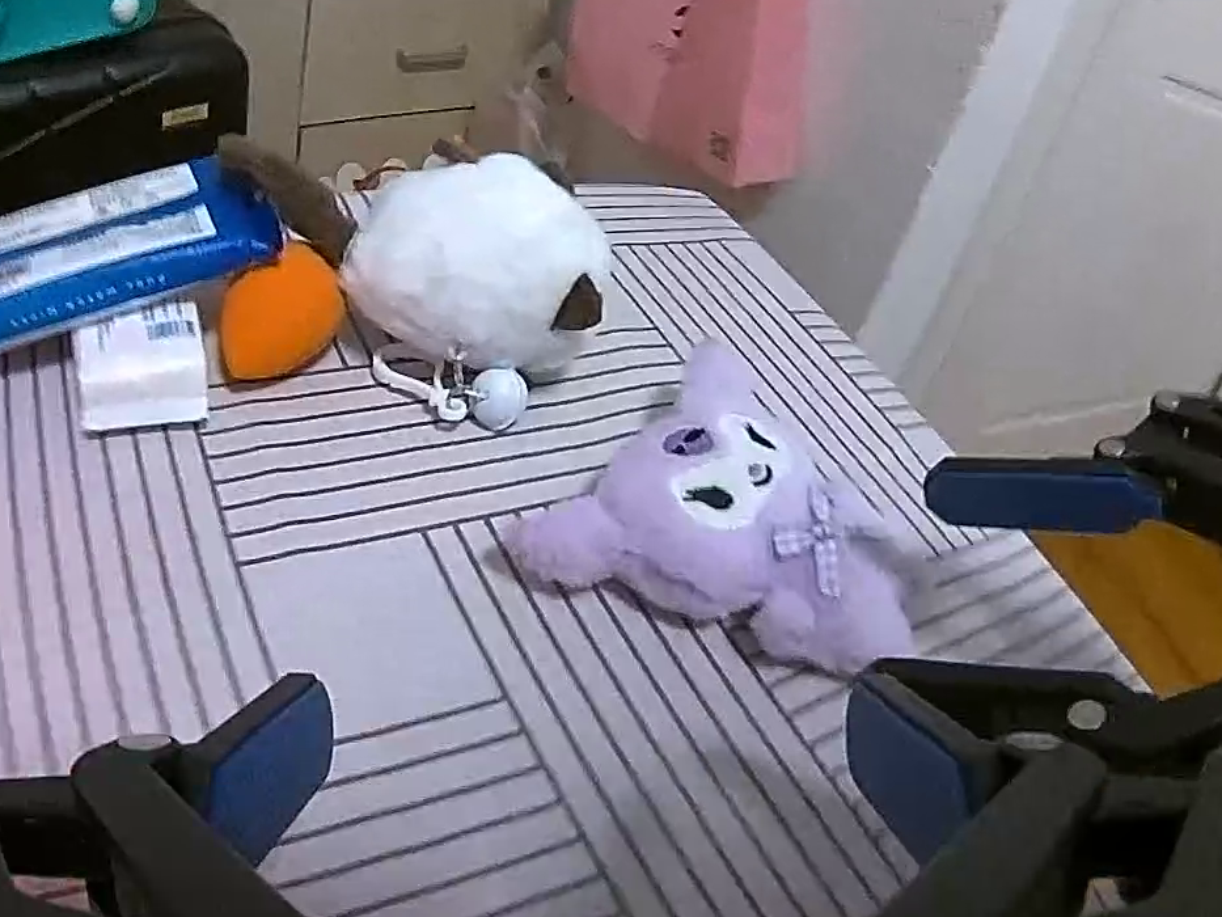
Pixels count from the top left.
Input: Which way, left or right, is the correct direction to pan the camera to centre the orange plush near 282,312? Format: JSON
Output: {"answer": "left"}
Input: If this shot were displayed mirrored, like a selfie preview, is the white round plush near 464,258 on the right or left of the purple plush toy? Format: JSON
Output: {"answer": "right"}
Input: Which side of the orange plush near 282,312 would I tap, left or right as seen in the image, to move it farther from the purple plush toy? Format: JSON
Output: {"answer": "right"}
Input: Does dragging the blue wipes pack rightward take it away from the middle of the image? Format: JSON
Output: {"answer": "no"}
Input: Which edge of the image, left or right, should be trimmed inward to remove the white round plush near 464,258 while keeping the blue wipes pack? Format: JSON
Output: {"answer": "right"}
